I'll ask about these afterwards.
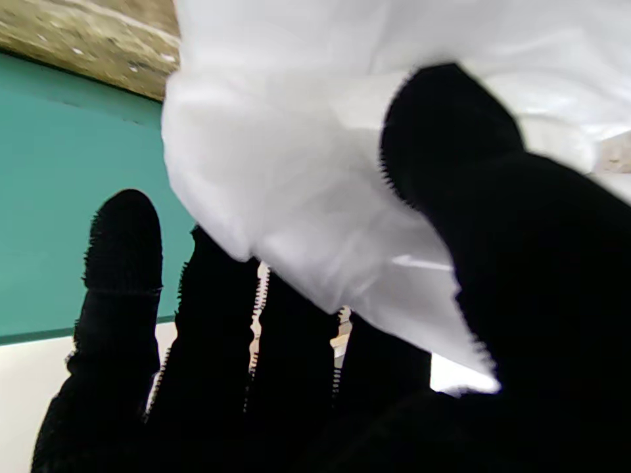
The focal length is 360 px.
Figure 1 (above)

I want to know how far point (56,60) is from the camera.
about 0.161 m

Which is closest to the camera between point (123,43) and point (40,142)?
point (123,43)

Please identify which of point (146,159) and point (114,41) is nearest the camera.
point (114,41)

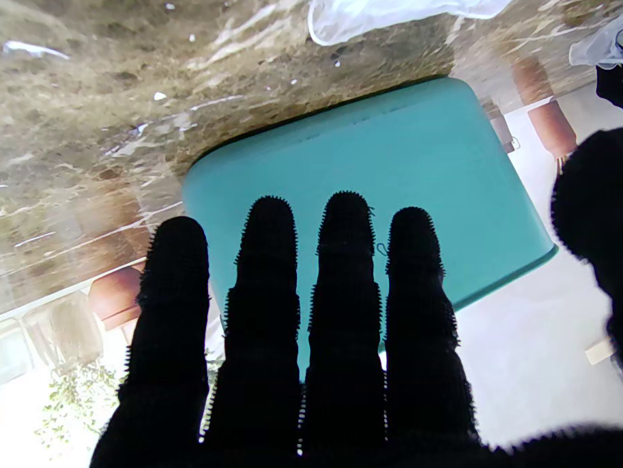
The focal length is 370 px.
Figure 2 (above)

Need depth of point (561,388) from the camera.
about 0.601 m

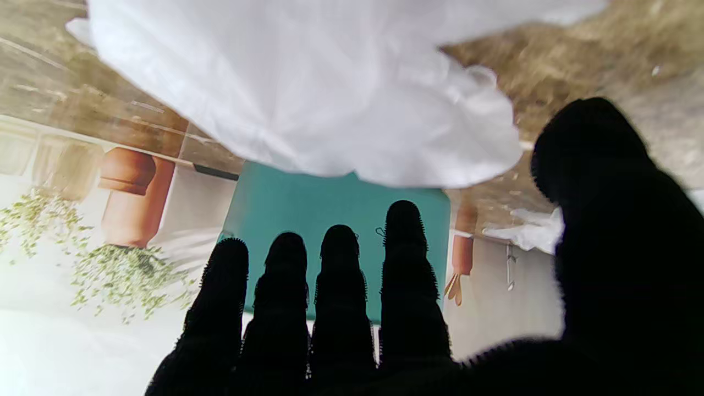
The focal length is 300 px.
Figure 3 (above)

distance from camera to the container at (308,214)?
about 0.253 m

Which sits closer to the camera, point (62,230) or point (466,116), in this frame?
point (466,116)

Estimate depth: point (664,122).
about 0.153 m

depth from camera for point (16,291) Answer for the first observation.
about 0.173 m

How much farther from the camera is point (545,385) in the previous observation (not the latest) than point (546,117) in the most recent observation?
0.433 m

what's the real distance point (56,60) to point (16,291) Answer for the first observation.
about 0.120 m

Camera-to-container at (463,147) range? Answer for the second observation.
about 0.252 m

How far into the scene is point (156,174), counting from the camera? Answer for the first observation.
about 0.223 m

